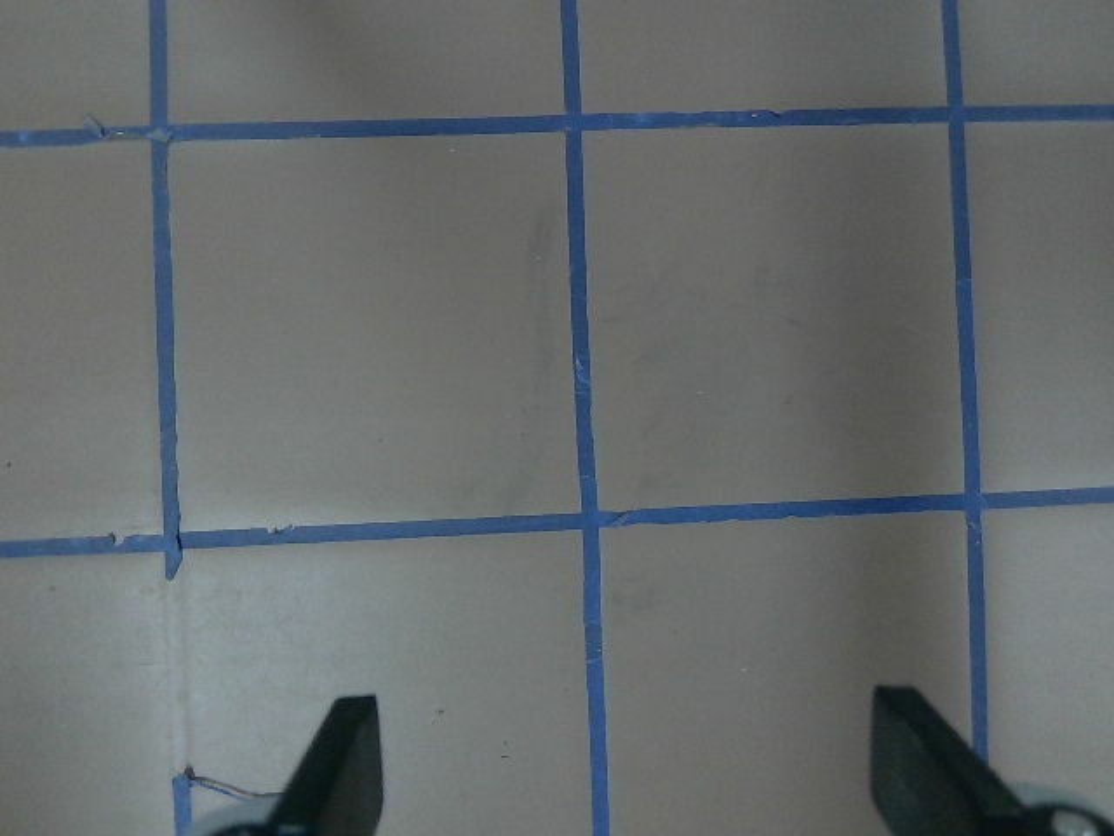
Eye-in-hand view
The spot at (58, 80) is 0.0 cm above the tabletop.
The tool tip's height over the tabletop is 32.9 cm.
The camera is 48.8 cm above the tabletop.
